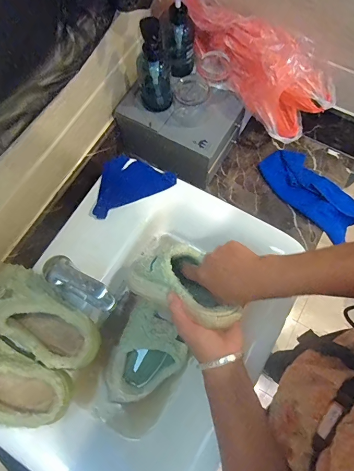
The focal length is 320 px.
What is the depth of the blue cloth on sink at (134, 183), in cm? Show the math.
Edges: (92, 213), (174, 174)
Real size: about 18.2 cm
Size in pixels = sqrt((174 - 92)^2 + (213 - 174)^2) = 91 px
Depth = focal length * real size / size in pixels = 320 * 18.2 / 91 = 64.0 cm
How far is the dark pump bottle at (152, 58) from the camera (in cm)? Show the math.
Edges: (146, 17), (158, 112)
Real size: about 17.6 cm
Size in pixels = sqrt((158 - 146)^2 + (112 - 17)^2) = 96 px
Depth = focal length * real size / size in pixels = 320 * 17.6 / 96 = 58.7 cm
